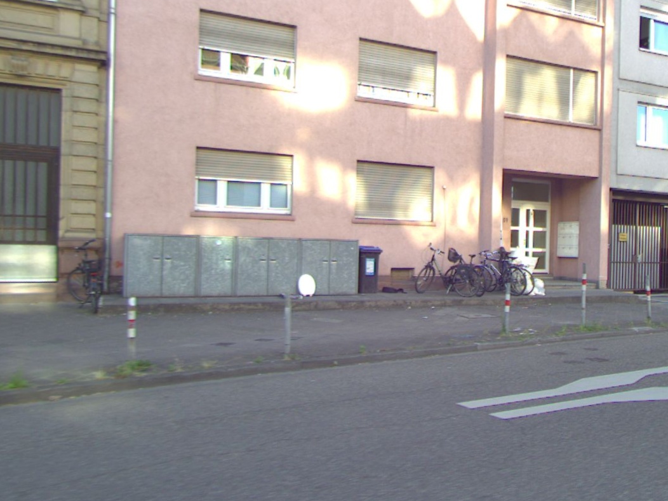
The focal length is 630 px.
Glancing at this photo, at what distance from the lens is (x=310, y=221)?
49.1 ft

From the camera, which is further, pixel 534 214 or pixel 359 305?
pixel 534 214

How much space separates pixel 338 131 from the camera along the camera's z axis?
594 inches

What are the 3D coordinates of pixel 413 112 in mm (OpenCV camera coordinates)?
(2055, -3393, 15743)

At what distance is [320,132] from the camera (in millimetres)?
14982

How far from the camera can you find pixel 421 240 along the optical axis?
16.0 meters

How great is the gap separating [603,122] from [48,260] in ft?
47.5

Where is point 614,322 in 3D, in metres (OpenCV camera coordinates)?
(5.41, 1.35, 11.54)

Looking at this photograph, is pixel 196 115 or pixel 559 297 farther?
pixel 559 297

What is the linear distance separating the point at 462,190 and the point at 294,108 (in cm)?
488

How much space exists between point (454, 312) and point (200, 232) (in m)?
5.42

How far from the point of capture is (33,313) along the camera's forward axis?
36.0ft

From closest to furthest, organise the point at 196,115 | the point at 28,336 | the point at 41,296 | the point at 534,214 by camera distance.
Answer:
1. the point at 28,336
2. the point at 41,296
3. the point at 196,115
4. the point at 534,214

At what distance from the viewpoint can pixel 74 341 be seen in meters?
9.00

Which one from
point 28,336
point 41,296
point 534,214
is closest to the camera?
point 28,336

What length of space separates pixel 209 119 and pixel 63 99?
281 cm

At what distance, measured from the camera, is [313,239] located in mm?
13990

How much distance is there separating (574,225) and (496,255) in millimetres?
4474

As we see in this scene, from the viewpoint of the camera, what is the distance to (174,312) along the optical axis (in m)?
11.7

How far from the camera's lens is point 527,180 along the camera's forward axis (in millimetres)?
20640

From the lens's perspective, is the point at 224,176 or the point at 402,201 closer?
the point at 224,176

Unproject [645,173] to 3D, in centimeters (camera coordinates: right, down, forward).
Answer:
(960, -228, 1826)

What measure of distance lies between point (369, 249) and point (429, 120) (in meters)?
3.81
